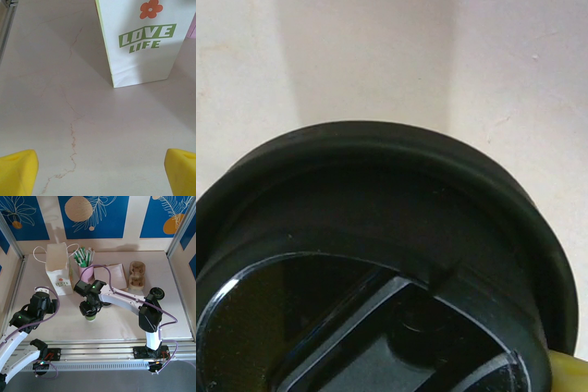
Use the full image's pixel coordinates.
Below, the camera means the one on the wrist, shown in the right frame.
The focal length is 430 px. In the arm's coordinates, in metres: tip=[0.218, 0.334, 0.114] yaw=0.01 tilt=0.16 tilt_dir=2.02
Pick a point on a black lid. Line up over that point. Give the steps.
Black lid: at (367, 316)
Where the gripper would land: (360, 371)
Gap right in the image ≈ 0.002 m
Gap up in the image ≈ 0.018 m
Image right, in the arm's axes = (cos(yaw), sin(yaw)) = (cos(0.01), sin(0.01)) = (1.000, 0.010)
Image up, in the arm's axes = (-sin(yaw), cos(yaw)) = (-0.010, 1.000)
Move = gap right × image right + gap up × image up = 0.002 × (1.000, 0.010) + 0.018 × (-0.010, 1.000) = (0.002, 0.018) m
Target = tip + move = (0.218, 0.334) + (0.002, 0.018) = (0.220, 0.352) m
Length of the move = √(0.002² + 0.018²) = 0.018 m
Lined up to begin with (within 0.02 m)? 0.018 < 0.02, so yes
